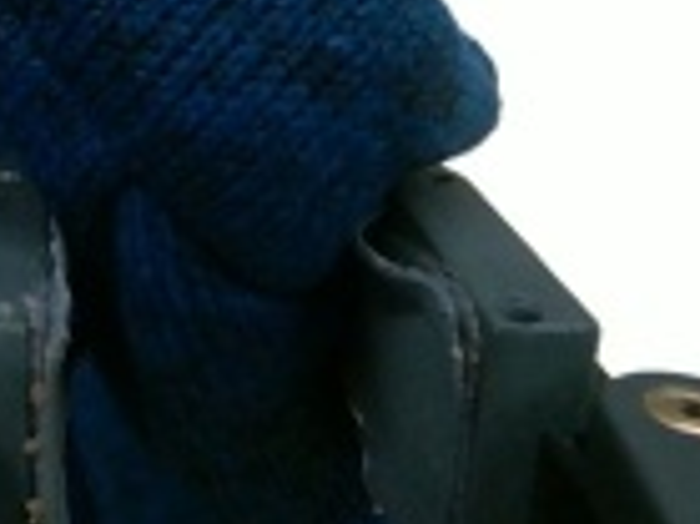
depth of the surface at (284, 83)
Report lengths in centimetres. Answer: 8.1
What's the camera depth reading for the surface at (67, 148)? Report lengths in centimetres. Answer: 8.7
Depth reading at the surface at (269, 461)? Report lengths in centimetres. Answer: 9.7
